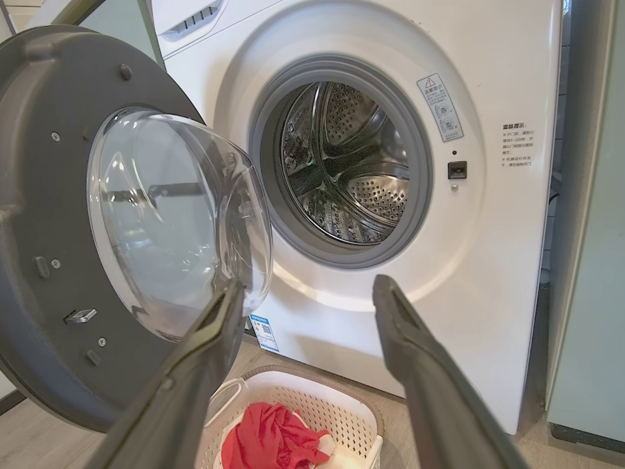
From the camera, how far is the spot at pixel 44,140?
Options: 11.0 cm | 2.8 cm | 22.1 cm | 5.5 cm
22.1 cm

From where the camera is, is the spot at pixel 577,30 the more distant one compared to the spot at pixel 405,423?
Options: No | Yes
No

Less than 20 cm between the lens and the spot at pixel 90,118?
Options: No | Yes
No

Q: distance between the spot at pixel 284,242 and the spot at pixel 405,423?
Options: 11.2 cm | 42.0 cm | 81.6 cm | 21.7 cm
42.0 cm

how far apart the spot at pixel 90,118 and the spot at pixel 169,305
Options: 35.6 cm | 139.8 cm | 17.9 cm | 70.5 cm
17.9 cm

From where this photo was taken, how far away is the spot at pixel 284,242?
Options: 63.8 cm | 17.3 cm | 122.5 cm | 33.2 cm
63.8 cm

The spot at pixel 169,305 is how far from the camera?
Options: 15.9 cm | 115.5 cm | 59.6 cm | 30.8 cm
30.8 cm

